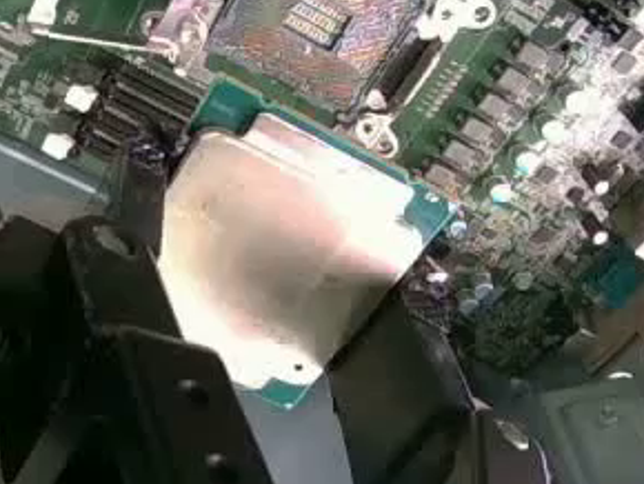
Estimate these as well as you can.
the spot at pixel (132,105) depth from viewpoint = 31 cm
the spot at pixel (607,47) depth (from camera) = 32 cm
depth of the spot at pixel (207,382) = 9 cm
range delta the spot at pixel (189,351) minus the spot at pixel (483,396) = -27 cm
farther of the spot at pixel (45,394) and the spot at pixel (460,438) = The spot at pixel (460,438)
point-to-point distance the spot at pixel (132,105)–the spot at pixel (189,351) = 23 cm
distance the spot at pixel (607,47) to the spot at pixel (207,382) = 26 cm
